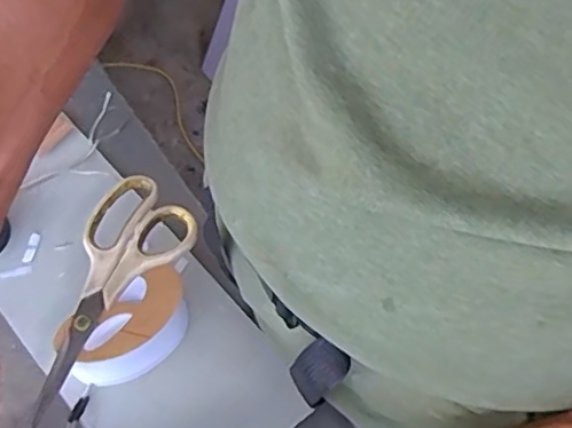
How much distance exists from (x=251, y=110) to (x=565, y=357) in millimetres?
173

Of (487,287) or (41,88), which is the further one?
(41,88)

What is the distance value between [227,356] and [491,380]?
234mm

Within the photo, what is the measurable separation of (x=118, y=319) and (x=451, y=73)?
29.0 cm

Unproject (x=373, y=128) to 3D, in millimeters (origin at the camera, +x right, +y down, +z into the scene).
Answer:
(34, -34, 264)

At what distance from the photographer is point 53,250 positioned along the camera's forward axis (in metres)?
0.52

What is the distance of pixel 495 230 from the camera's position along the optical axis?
0.25 m

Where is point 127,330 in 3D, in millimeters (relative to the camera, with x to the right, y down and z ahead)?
(-107, 78, 444)

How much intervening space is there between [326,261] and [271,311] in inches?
4.16

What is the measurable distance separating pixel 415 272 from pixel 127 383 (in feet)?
0.90

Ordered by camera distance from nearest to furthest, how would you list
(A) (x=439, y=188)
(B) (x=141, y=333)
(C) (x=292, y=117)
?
(A) (x=439, y=188), (C) (x=292, y=117), (B) (x=141, y=333)

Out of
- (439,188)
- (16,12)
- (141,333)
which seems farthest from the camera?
(141,333)

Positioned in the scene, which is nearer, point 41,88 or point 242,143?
point 242,143

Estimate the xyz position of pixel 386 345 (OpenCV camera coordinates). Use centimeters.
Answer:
(4.5, 5.8, 29.9)

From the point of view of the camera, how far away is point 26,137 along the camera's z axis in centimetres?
35.1

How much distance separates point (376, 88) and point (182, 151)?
1.25m

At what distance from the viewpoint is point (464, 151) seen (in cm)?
25.7

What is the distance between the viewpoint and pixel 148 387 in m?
0.47

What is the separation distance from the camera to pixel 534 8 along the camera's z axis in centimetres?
20.7

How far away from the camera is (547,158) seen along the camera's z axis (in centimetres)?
24.6

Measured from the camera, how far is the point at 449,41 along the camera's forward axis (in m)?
0.25

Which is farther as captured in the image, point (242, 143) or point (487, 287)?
point (242, 143)

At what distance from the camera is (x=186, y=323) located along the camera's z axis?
1.617ft
